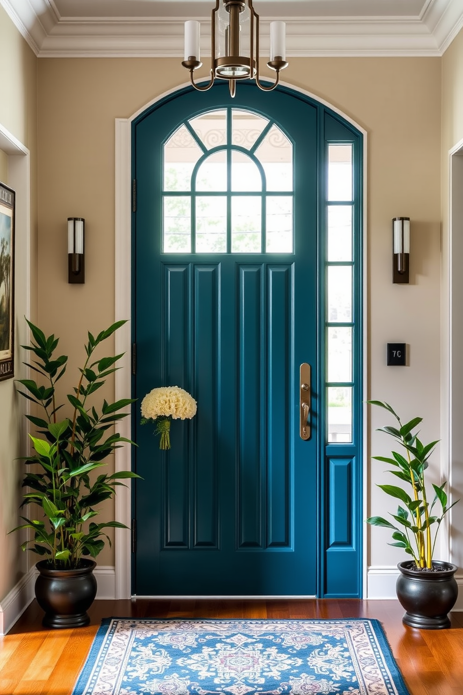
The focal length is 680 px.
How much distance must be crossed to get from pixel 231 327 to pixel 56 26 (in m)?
1.74

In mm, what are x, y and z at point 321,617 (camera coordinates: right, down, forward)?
(432, 1290, 3236)

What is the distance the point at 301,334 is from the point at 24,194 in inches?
60.7

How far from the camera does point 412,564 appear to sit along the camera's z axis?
324 centimetres

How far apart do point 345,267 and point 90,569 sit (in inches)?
76.5

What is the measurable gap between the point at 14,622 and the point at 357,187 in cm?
270

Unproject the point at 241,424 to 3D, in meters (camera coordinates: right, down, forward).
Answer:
(0.05, 0.40, 3.48)

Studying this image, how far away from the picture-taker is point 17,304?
329 cm

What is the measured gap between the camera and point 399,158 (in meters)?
3.47

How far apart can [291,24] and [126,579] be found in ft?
9.57

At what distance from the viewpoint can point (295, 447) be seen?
11.4ft

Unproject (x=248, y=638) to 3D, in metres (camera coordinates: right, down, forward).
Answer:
(0.07, 1.27, 2.96)

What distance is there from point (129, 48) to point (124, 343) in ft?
4.92

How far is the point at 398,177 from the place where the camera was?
347 centimetres

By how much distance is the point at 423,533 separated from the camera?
3240 millimetres

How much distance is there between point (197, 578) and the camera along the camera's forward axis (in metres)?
3.48

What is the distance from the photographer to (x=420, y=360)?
3.48 meters

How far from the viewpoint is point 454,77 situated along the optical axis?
3262 millimetres
